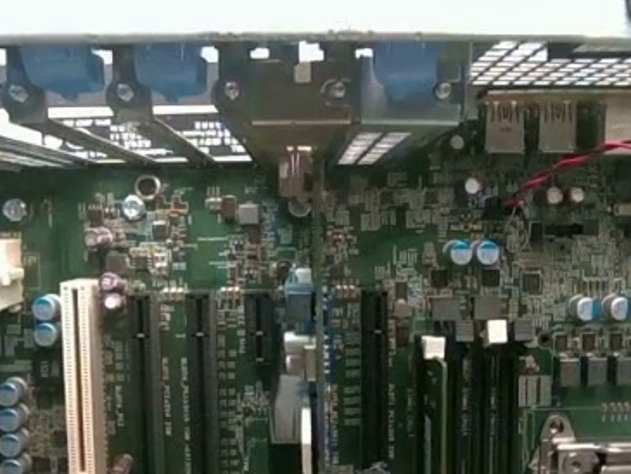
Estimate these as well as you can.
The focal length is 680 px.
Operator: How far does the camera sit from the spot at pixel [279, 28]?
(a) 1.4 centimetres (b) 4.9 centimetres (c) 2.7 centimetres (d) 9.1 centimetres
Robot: (d)
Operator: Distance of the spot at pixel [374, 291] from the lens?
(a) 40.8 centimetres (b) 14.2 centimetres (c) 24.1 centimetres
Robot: (c)
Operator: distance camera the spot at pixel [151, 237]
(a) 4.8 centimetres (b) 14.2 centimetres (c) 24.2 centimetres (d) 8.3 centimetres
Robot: (c)
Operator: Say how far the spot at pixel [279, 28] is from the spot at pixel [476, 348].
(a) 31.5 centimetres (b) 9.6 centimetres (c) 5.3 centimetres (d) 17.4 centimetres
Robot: (d)
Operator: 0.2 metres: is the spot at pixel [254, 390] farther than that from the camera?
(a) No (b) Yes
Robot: (b)
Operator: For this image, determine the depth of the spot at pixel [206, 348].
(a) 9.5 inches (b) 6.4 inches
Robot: (a)
